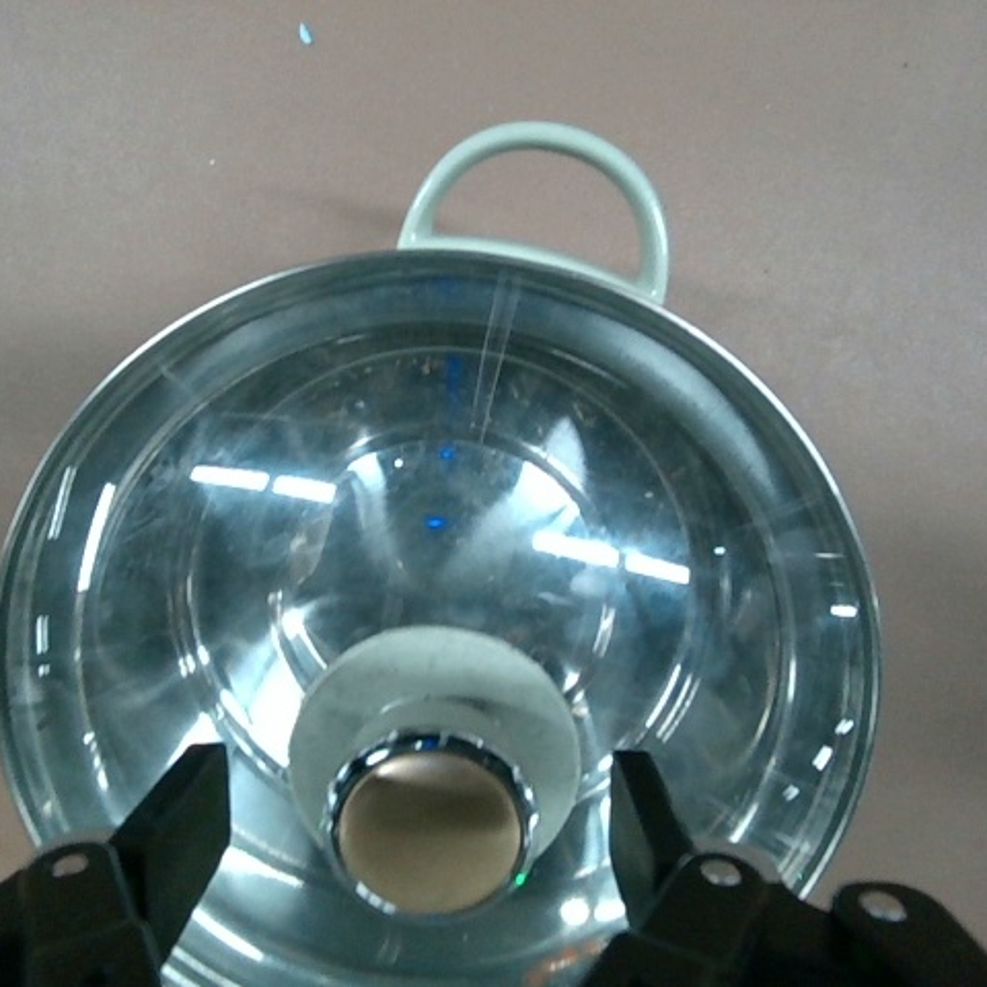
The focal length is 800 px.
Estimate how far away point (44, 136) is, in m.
0.31
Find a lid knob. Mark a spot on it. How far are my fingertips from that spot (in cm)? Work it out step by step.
Where the fingertips would meet: at (419, 803), depth ~ 16.4 cm
Lid knob: at (422, 823), depth ~ 15.1 cm
Forward = object depth - fingertip depth = 15.1 - 16.4 = -1.3 cm
Right of the fingertips ~ 0.1 cm
Down from the fingertips ~ -0.1 cm
Straight-line distance = sqrt(forward**2 + right**2 + down**2) = sqrt((-1.3)**2 + 0.1**2 + (-0.1)**2) = 1.3 cm
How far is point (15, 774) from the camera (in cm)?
21.5
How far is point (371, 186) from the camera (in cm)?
31.7
